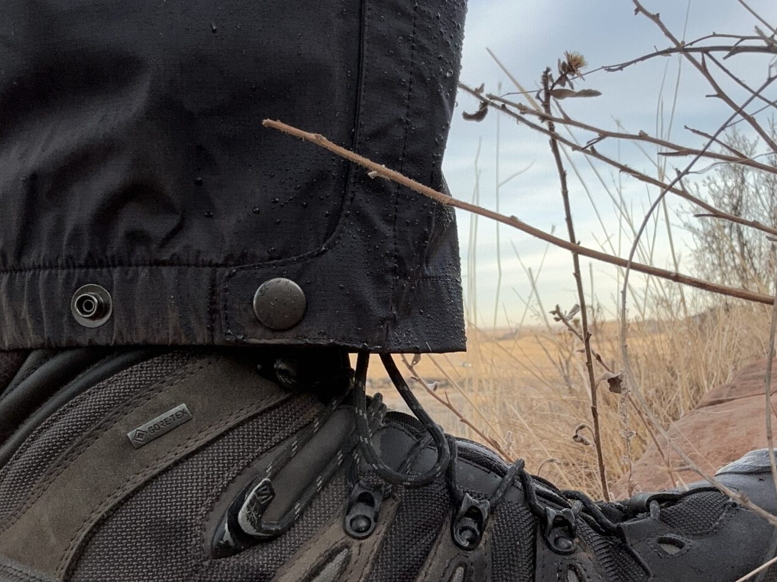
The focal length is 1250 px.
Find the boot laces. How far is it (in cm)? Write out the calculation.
Pixel: (442, 464)
Edge pixels: (354, 414), (622, 543)
Span in pixels = sqrt((622 - 354)**2 + (543 - 414)**2) = 297 px
Real span ~ 10.9 cm
Distance = focal length * real span / span in pixels = 1250 * 10.9 / 297 = 45.9 cm
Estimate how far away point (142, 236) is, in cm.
39.0
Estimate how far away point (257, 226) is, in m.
0.388
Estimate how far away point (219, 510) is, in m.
0.413
